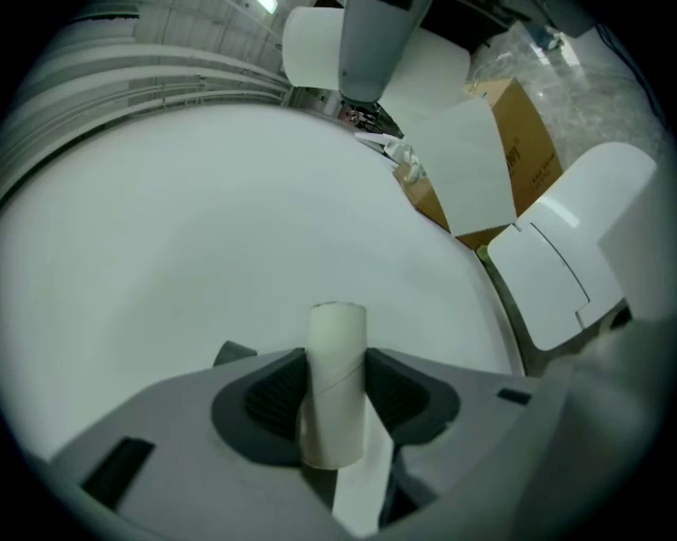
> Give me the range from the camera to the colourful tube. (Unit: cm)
I can't answer that: there isn't a colourful tube in the photo.
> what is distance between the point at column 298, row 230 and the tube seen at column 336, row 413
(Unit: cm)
28.6 cm.
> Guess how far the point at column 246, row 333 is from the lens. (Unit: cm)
16.6 cm.
